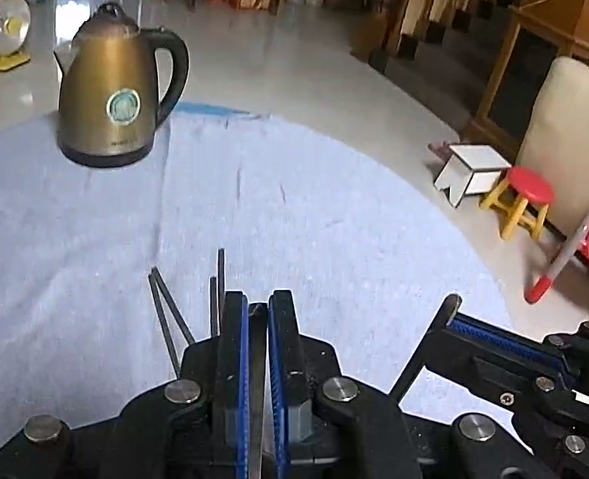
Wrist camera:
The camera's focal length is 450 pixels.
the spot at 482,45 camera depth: 107.6 inches.
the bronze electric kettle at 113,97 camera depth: 21.0 inches.
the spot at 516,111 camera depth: 81.6 inches.
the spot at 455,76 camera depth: 104.6 inches.
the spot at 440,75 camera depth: 107.9 inches.
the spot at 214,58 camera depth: 100.3 inches.
